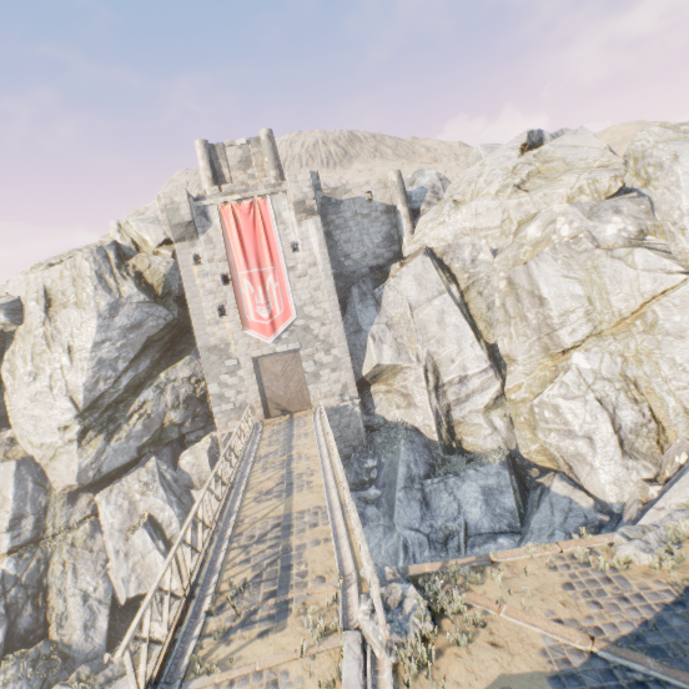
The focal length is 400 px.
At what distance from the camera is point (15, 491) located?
23.3m

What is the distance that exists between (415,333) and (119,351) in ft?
59.6

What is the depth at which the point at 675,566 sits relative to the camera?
25.4 feet

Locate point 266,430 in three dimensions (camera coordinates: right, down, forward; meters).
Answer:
(-4.43, 4.76, 22.81)

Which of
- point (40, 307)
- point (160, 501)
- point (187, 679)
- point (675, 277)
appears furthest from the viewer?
point (40, 307)

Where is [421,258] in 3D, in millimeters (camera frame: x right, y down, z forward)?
(5055, -5721, 26197)

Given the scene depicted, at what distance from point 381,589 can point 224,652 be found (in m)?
3.18

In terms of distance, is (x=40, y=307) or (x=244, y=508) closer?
(x=244, y=508)

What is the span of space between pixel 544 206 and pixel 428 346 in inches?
419

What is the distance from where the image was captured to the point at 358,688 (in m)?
6.56

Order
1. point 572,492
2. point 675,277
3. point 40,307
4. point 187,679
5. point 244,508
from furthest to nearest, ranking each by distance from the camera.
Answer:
1. point 40,307
2. point 572,492
3. point 675,277
4. point 244,508
5. point 187,679

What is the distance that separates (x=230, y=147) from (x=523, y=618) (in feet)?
102

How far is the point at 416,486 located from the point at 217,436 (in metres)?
12.1

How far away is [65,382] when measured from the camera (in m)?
23.4

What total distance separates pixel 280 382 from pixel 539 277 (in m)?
16.1

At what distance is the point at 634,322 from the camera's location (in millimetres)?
17665

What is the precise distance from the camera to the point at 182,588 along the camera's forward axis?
9.45 meters

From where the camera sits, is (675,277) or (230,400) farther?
(230,400)

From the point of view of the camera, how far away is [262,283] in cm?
2436

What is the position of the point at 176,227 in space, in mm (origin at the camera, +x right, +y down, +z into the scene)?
(-10034, -7022, 23327)

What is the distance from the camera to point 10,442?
25.7 metres

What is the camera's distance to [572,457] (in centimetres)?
1887
